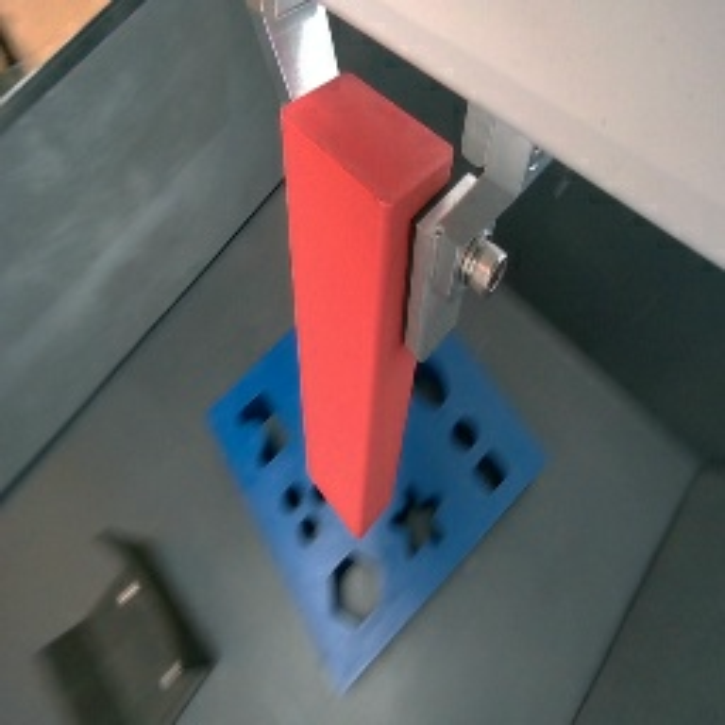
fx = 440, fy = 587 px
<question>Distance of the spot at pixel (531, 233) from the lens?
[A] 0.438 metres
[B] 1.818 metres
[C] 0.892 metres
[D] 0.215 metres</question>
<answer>[A]</answer>
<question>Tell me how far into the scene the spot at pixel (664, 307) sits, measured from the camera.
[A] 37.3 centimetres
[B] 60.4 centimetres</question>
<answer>[A]</answer>
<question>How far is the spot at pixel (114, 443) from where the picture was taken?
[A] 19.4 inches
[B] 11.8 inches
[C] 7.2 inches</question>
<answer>[A]</answer>
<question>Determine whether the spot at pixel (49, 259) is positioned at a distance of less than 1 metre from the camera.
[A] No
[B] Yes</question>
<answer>[B]</answer>
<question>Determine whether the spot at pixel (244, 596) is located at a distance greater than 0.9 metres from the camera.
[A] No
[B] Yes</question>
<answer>[A]</answer>
